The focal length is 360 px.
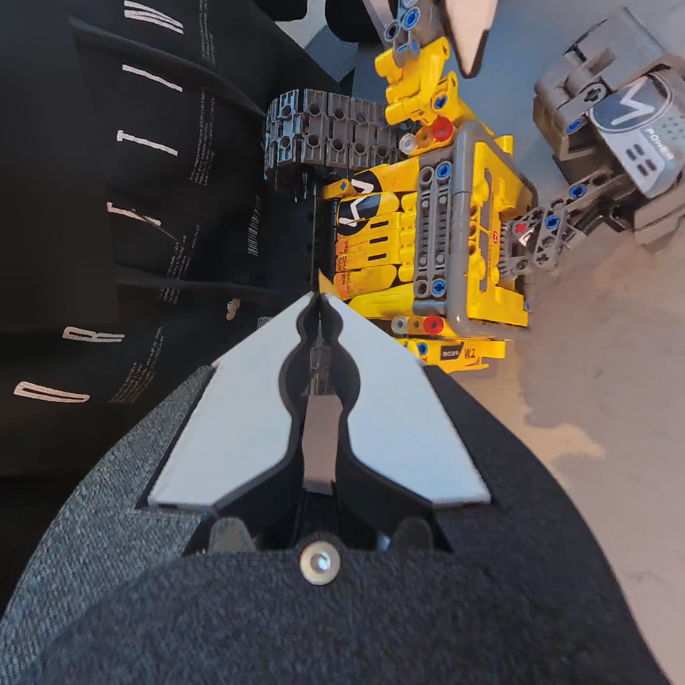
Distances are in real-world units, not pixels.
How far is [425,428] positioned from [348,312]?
5.2cm

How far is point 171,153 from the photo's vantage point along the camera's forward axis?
213 millimetres

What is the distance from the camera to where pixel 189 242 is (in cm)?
23.0

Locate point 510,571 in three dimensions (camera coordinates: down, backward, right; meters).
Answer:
(0.034, -0.057, 0.025)

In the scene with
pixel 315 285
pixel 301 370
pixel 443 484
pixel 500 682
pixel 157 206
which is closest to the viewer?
pixel 500 682

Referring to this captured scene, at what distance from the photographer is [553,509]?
0.066 meters

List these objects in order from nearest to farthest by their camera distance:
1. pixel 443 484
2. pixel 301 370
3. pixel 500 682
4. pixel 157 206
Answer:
pixel 500 682
pixel 443 484
pixel 301 370
pixel 157 206

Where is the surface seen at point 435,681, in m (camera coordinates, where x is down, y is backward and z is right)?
(0.039, -0.043, 0.011)

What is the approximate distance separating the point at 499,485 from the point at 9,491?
0.975 ft

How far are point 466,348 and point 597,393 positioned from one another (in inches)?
3.34

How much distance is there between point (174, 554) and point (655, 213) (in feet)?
0.612

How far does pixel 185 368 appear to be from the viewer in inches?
10.21

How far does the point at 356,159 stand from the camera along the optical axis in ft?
0.603

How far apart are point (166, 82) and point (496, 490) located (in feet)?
0.889

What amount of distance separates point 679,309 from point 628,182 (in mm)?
74

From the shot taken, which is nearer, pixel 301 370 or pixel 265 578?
pixel 265 578

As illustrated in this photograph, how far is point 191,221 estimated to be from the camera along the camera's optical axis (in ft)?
0.749

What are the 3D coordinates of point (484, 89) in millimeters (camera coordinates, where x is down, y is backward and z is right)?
(-168, -237, 93)

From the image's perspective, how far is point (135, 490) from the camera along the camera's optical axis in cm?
6.4

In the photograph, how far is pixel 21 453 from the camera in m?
0.220

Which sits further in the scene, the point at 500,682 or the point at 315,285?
the point at 315,285

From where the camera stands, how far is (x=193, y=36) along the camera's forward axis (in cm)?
22.2
